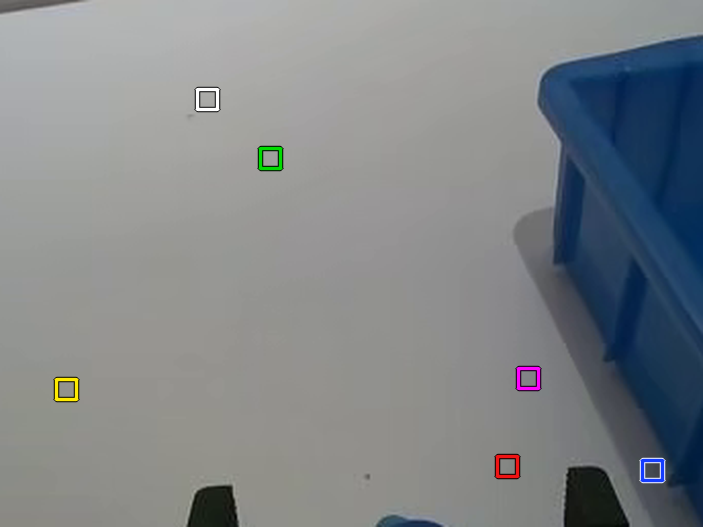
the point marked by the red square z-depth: 247 millimeters
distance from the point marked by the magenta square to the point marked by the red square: 33 millimeters
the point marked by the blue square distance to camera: 242 millimeters
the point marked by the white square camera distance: 371 millimeters
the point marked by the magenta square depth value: 266 millimeters
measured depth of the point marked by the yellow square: 264 millimeters
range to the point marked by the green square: 340 millimeters
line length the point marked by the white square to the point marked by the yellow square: 161 millimeters
